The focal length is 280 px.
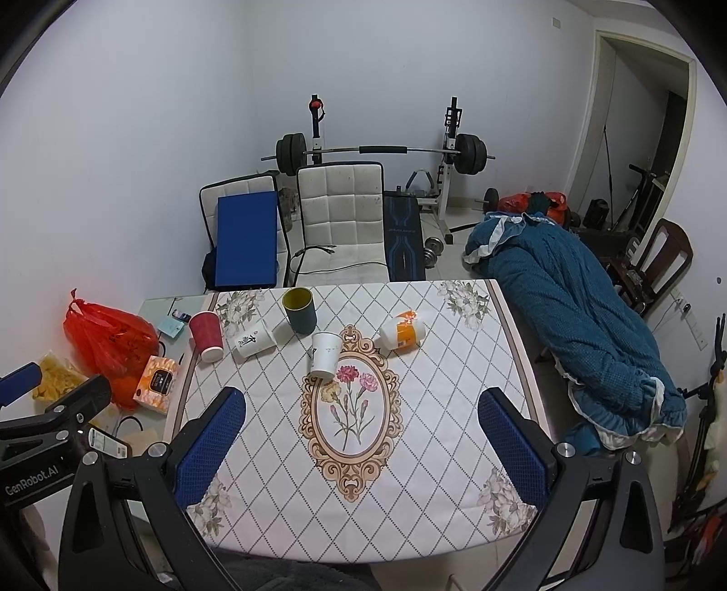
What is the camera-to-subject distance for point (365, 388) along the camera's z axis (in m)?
0.607

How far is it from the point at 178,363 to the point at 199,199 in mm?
945

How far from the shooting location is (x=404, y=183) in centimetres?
230.7

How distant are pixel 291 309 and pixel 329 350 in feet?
0.412

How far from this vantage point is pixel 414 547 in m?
0.375

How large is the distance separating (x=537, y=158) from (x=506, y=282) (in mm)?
1660

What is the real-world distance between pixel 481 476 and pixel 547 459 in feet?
1.748

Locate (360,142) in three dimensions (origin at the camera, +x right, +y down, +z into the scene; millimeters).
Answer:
(-8, -1365, 2007)

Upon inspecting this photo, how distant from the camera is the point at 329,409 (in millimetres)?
576

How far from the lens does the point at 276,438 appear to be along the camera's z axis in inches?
20.90

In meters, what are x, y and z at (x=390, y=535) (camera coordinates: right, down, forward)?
(0.054, 0.423, 0.396)

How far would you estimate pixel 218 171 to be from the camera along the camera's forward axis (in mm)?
1321

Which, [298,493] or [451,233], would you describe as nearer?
[298,493]

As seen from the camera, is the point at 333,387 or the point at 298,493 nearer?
the point at 298,493

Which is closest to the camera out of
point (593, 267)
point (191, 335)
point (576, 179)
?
point (191, 335)

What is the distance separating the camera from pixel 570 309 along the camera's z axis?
1143 millimetres

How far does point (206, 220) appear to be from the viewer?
123.7cm
